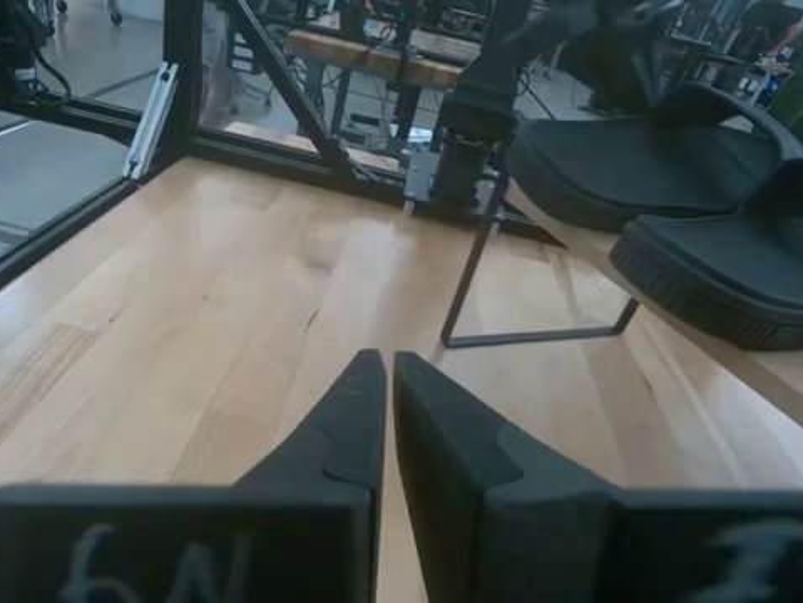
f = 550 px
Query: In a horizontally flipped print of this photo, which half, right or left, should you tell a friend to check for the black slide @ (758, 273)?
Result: left
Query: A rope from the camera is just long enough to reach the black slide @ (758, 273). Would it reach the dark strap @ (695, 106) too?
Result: no
